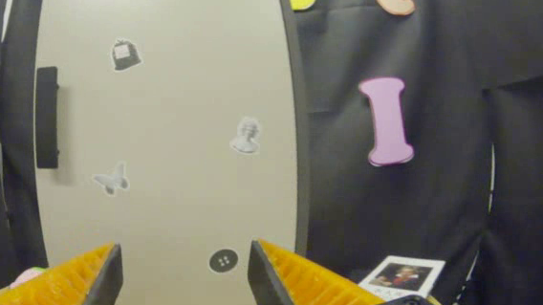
The depth gap between the surface at (197, 200) and the farther surface at (6, 128) is 458 millimeters.
The depth gap between the surface at (202, 35) and the farther surface at (398, 5) is 557 millimeters.
From the lens, the surface at (151, 257) is about 367 millimeters away.
The photo places the surface at (184, 217) at a depth of 374 millimeters.
